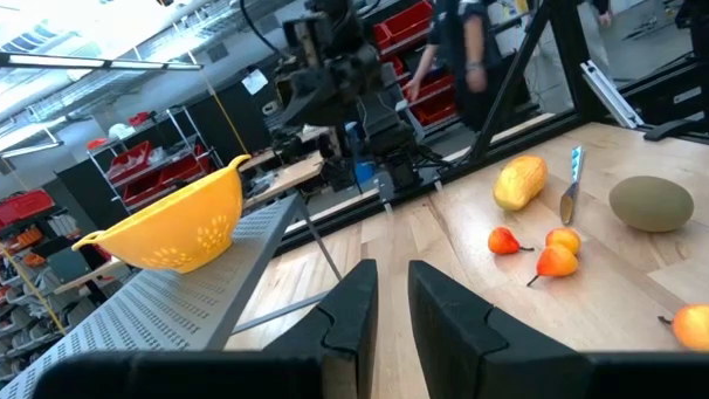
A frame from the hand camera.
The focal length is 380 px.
Q1. Which side would I find the yellow colander on relative to my fingers, left or right?
A1. Left

Q2. How far back from the lens is the olive-green oval fruit?
A2. Roughly 35 cm

Q3. What is the separation between the fingertips and the small red-orange toy pear at 558,262?
A3. Roughly 31 cm

Q4. Which way is the olive-green oval fruit, left or right of the gripper jaws?
A4. Right

Q5. What distance along the pointing axis separates the jaws from the yellow colander?
A5. Roughly 22 cm

